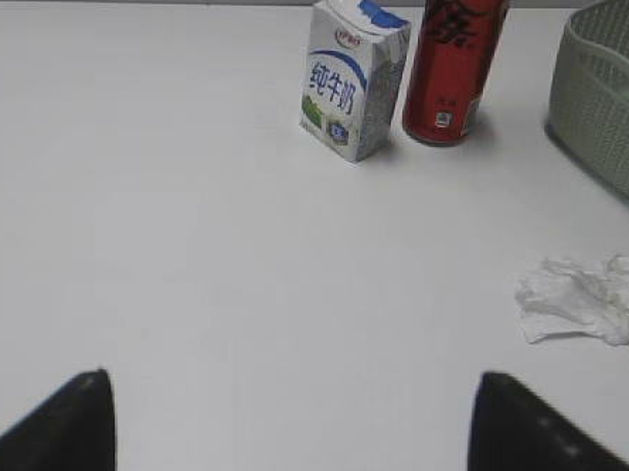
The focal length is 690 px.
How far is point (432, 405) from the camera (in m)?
0.376
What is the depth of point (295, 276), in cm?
43.5
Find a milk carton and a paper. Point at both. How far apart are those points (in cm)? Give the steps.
Milk carton: pixel (359, 41), depth ≈ 44.6 cm
Paper: pixel (621, 301), depth ≈ 42.2 cm
Offset in the image plane ≈ 22.5 cm
Depth offset = 44.6 - 42.2 = 2.4 cm
Total distance = √(offset in the image plane² + depth offset²) = √(22.5² + 2.4²) = 22.6 cm
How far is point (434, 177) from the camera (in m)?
0.508
